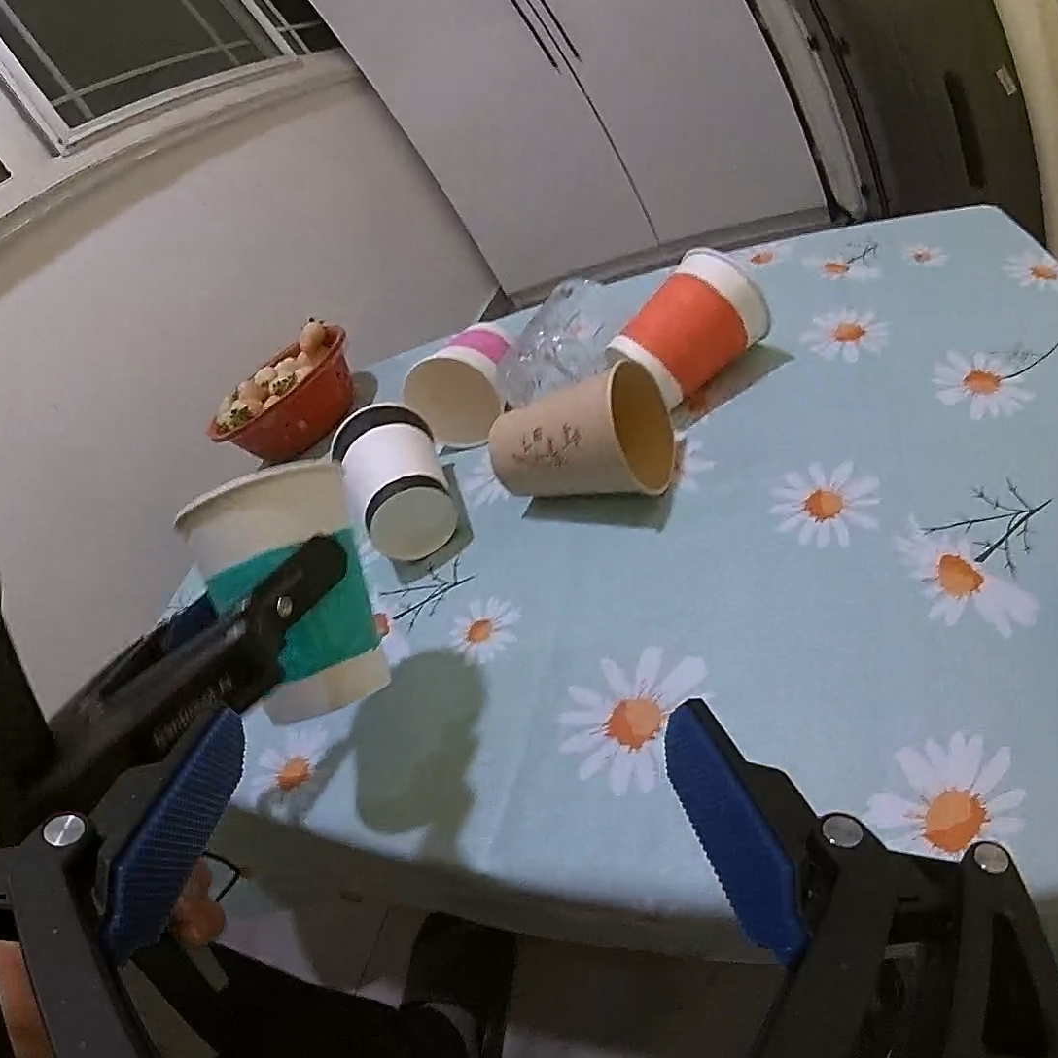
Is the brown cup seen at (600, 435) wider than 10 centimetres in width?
No.
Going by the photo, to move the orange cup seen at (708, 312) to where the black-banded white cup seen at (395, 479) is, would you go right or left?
Left.
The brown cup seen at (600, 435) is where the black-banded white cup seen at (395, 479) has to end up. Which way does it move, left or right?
Right.
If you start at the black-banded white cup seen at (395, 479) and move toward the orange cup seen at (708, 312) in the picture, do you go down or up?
Up.
